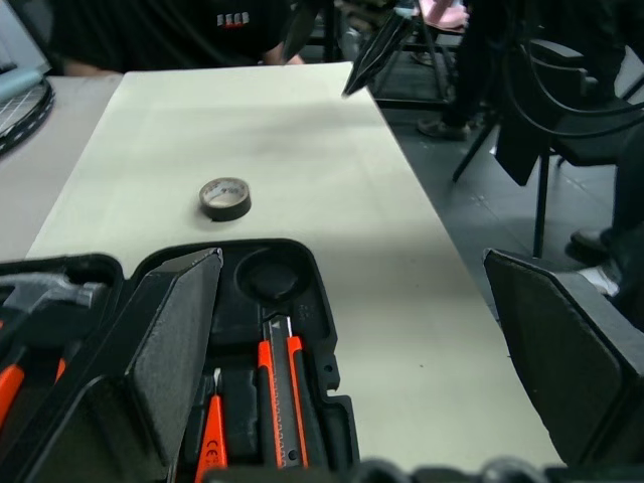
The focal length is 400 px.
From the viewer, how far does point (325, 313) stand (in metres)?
0.28

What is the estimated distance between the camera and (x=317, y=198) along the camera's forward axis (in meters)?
0.41

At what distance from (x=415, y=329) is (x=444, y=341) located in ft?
0.07

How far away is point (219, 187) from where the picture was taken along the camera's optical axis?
1.349 feet

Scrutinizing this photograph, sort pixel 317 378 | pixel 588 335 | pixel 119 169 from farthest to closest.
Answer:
1. pixel 119 169
2. pixel 317 378
3. pixel 588 335

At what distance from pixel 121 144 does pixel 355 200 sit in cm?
30.5

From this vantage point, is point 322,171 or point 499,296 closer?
point 499,296

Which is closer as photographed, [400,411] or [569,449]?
[569,449]

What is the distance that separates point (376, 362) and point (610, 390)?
0.730 feet

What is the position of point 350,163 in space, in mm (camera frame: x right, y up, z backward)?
(36, 94, -466)

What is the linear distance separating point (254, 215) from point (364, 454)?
23.7cm

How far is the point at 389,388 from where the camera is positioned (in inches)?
10.31

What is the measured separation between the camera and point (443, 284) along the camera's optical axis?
329mm

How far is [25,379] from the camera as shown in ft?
0.81

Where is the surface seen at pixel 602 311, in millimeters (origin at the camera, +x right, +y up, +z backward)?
(49, -12, -68)

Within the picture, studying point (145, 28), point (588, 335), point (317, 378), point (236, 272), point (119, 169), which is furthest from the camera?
point (145, 28)

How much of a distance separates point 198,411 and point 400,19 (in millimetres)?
358

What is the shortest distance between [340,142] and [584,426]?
46.3 centimetres

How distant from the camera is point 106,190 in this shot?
41.7 cm

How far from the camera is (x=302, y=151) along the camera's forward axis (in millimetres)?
482

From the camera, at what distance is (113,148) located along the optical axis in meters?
0.48

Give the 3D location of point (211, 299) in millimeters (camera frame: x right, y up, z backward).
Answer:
(-26, -13, -97)

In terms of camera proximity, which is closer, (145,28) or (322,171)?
(322,171)
